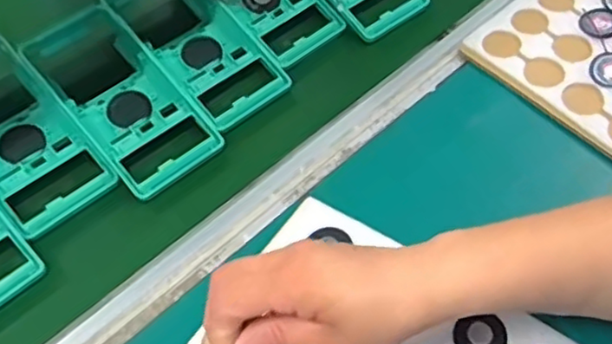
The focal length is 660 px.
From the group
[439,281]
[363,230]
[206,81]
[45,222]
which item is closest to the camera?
[439,281]

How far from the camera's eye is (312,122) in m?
0.58

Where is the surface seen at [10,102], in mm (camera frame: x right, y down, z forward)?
(-259, -63, 633)

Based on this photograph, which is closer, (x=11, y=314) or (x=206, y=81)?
(x=11, y=314)

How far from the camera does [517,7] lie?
586 mm

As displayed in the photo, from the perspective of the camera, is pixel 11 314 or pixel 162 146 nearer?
pixel 11 314

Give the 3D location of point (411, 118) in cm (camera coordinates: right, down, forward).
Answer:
(9.0, -4.5, 54.5)

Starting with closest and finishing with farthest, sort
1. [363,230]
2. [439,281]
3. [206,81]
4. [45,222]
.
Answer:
[439,281] < [363,230] < [45,222] < [206,81]

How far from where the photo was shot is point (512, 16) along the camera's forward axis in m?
0.58

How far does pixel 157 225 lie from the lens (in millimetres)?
530

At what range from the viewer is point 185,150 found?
548mm

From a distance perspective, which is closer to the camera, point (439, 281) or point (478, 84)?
point (439, 281)

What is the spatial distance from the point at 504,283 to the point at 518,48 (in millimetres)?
285

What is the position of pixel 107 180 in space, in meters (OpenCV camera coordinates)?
(-0.151, 0.006, 0.540)

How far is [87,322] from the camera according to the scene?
48.2 cm

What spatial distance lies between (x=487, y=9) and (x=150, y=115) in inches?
12.52

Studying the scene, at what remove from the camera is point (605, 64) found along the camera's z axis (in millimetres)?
527

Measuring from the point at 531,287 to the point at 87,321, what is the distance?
1.001 ft

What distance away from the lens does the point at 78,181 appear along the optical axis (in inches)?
21.75

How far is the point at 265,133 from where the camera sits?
1.862ft

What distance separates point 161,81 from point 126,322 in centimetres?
20.4

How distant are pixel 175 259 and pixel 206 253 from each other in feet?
0.07

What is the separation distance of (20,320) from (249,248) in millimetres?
163
